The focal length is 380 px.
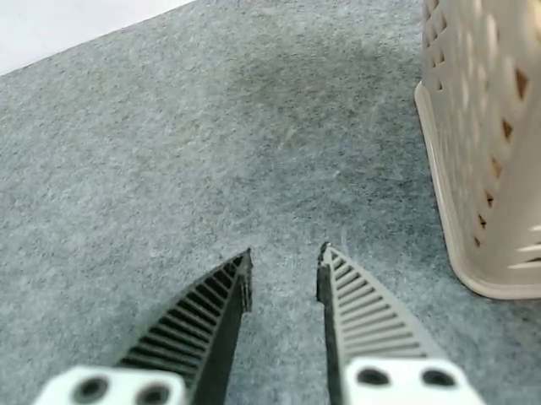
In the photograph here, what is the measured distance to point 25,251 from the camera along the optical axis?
26.4 cm

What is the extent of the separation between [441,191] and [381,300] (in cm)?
10.6

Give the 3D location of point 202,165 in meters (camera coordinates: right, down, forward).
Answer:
(-0.046, -0.025, 0.258)

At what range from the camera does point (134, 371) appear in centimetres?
7.9

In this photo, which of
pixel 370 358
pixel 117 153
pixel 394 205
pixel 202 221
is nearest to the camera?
pixel 370 358

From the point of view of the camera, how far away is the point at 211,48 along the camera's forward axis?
33.5 centimetres

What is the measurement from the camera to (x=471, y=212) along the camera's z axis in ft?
0.50

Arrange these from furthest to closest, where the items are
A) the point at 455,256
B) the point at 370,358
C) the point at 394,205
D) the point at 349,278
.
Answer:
1. the point at 394,205
2. the point at 455,256
3. the point at 349,278
4. the point at 370,358

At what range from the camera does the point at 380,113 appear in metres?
0.24

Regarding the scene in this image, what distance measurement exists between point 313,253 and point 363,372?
11.9 cm

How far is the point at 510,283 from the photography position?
155mm

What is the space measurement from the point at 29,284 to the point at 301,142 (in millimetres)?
197

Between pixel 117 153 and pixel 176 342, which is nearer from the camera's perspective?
pixel 176 342

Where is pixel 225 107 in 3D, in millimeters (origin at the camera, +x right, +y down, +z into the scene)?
(-33, -71, 285)

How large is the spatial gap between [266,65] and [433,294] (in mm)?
209

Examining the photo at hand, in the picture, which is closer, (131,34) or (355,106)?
(355,106)

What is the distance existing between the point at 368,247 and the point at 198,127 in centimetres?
15.7

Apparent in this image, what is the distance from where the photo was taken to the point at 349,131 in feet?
0.78

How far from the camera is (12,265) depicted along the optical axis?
260 mm

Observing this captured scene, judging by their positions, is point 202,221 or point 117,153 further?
point 117,153

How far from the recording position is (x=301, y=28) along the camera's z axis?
31.2 centimetres

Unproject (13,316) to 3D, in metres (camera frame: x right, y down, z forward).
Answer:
(-0.158, 0.071, 0.235)

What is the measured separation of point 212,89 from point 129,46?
0.453 ft
